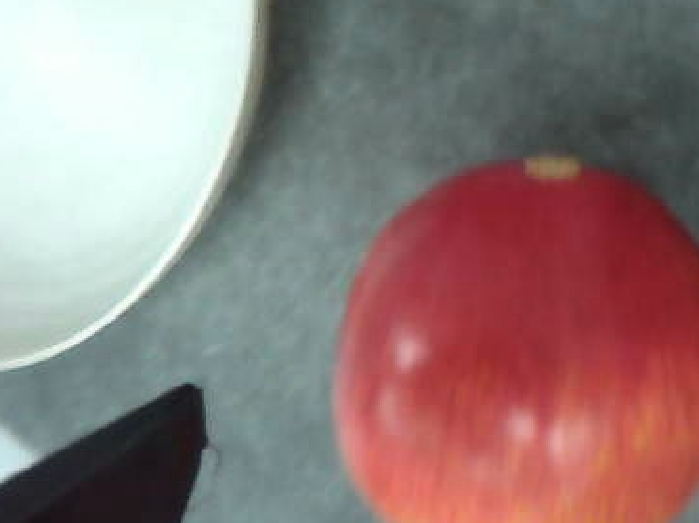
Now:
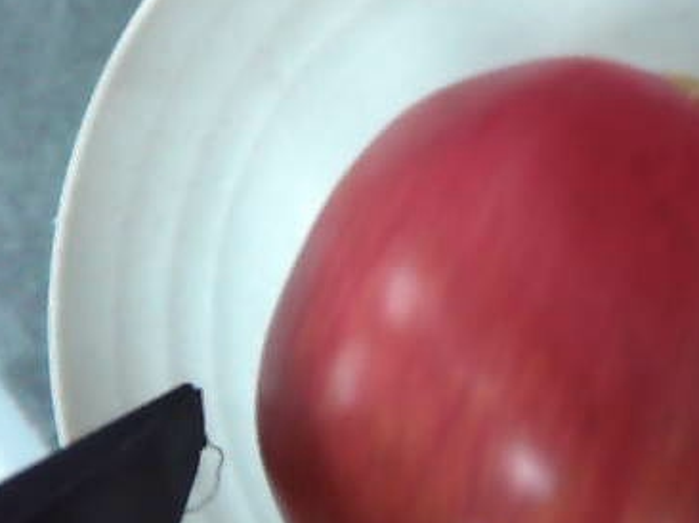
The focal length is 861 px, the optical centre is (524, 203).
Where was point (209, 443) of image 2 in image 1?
on the gripper
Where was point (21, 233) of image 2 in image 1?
out of view
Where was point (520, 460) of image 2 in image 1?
moved
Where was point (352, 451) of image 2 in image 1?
moved
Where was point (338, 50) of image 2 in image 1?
out of view
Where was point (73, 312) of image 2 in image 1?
out of view
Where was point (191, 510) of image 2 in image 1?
on the gripper
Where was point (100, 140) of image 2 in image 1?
out of view
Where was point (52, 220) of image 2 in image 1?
out of view
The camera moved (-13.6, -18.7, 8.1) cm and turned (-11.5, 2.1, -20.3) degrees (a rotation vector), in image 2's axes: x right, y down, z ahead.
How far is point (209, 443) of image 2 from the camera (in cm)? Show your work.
In image 1: it moves with the camera, so can't triangulate
Depth by eye ≈ 11.1 cm
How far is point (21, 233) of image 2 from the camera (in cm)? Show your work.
In image 1: out of view, so can't triangulate
Depth by eye ≈ 19.6 cm
